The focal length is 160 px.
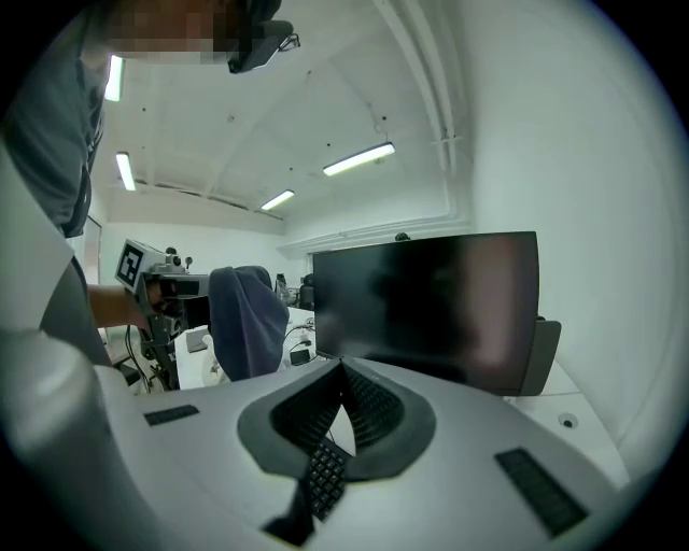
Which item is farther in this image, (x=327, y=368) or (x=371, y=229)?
(x=371, y=229)

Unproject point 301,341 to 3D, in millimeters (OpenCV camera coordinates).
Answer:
(-214, 322, 798)

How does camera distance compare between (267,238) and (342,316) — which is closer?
(342,316)

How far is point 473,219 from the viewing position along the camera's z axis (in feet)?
7.988

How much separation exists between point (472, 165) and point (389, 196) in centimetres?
170.6

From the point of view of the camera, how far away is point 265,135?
2087mm

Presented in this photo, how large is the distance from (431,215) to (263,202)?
179.82 inches

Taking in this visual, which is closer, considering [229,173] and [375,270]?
[375,270]

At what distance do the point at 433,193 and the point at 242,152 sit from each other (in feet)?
12.386

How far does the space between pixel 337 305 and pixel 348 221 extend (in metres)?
3.645

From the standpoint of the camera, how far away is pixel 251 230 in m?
4.469

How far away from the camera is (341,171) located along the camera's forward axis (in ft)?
10.502

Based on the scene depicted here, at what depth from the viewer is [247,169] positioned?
2.903 meters

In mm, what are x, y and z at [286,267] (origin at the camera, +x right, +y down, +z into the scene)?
(-1882, -398, 5256)

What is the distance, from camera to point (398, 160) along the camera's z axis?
2.702 m

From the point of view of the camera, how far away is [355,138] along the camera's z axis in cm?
229.6

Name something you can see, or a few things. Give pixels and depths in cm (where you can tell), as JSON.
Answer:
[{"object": "dark monitor", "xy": [431, 307], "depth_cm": 35.0}, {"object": "black keyboard", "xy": [321, 479]}]

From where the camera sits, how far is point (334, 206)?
13.177 ft
